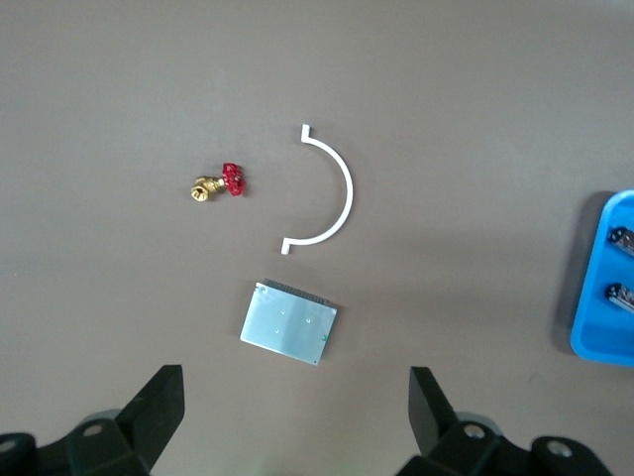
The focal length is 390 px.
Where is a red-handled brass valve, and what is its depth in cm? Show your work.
Location: (232, 180)
Edge pixels: (195, 184), (242, 177)
Size in pixels = √((242 − 195)² + (184 − 177)²) = 48 px
Actual size ≈ 7.2 cm
Depth = focal length × actual size ÷ size in pixels = 390 × 7.2 ÷ 48 = 58.5 cm
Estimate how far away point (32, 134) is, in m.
0.607
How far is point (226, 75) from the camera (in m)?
0.580
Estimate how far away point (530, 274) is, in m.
0.603
